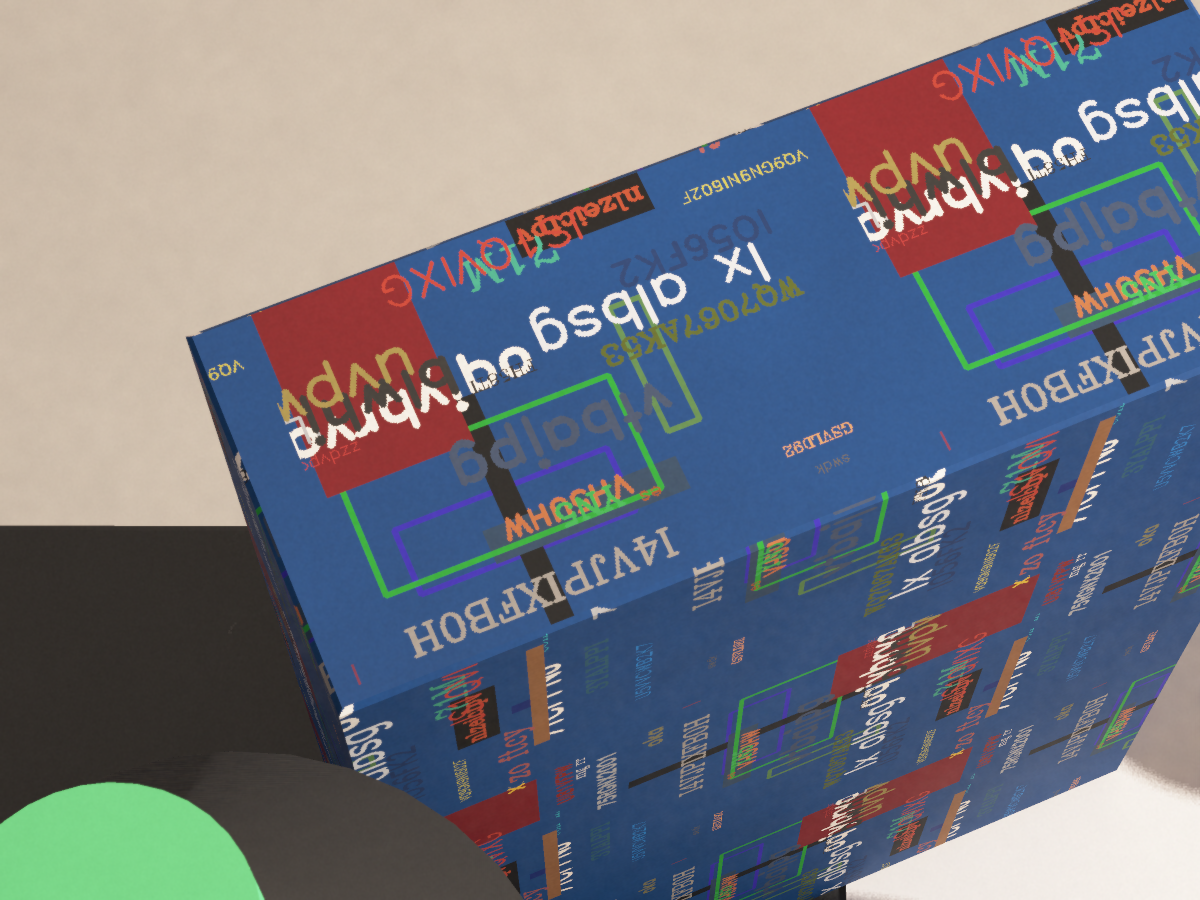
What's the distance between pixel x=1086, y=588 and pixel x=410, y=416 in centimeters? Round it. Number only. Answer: 13
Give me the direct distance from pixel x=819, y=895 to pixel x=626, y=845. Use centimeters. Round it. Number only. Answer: 11
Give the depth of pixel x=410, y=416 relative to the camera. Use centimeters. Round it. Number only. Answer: 37
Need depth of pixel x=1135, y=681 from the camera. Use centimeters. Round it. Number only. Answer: 51
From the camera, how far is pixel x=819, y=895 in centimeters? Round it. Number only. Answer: 56
